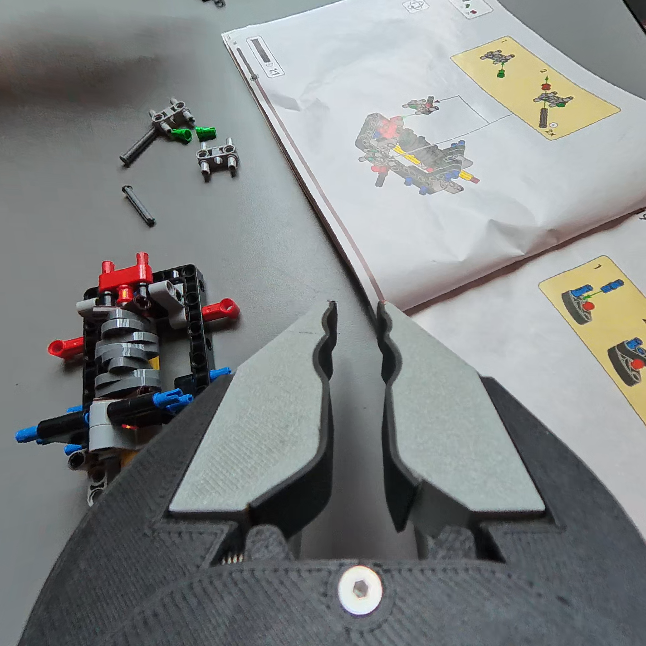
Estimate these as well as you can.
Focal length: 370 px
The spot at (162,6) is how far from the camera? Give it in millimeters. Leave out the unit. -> 323
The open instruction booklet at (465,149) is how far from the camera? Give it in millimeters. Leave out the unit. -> 204
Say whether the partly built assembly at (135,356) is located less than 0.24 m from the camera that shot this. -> Yes.
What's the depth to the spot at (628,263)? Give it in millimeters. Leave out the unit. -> 163
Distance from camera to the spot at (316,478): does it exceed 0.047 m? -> Yes.
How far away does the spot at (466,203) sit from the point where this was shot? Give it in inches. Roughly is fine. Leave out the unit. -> 7
